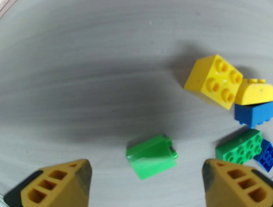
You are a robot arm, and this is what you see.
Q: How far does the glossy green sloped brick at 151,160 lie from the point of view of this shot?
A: 0.124 m
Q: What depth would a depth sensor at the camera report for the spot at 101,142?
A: 0.138 m
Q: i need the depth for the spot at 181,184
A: 0.150 m
